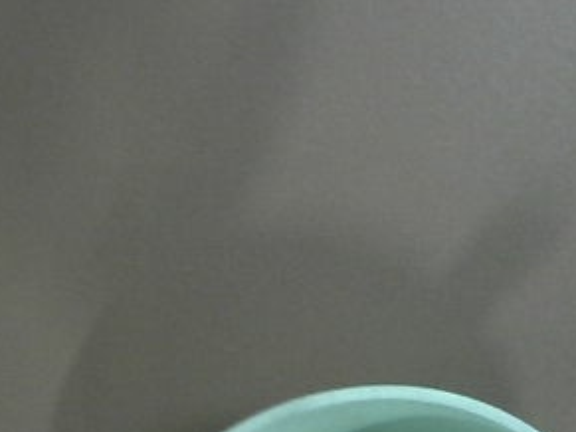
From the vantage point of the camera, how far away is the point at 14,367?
25.0 cm

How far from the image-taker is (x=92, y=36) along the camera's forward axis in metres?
0.256

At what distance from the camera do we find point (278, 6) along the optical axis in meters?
0.265

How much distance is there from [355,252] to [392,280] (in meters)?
0.014

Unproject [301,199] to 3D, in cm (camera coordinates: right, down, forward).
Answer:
(0.4, -0.5, 26.5)

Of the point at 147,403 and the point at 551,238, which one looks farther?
the point at 551,238

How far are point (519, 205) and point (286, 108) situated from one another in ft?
0.245

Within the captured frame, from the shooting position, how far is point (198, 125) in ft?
0.854

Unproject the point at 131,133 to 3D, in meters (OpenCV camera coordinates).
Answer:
(-0.044, -0.023, 0.257)

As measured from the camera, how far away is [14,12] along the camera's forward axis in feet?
0.829

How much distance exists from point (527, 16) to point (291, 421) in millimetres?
139

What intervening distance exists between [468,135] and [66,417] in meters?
0.141

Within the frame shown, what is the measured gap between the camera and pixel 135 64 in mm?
258

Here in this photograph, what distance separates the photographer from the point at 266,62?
0.264m

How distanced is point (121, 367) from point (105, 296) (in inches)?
0.81

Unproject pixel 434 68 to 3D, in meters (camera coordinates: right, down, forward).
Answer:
(0.042, -0.043, 0.272)

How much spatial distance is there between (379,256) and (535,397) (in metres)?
0.063

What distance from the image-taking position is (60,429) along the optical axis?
0.826ft

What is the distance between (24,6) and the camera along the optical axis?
0.253m
